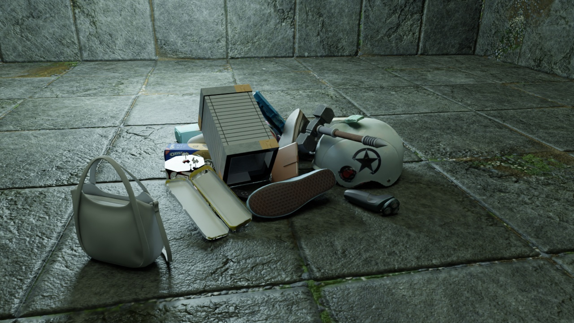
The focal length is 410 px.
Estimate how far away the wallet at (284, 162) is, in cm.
114.4
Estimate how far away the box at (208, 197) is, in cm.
96.0
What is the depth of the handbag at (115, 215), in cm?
78.7
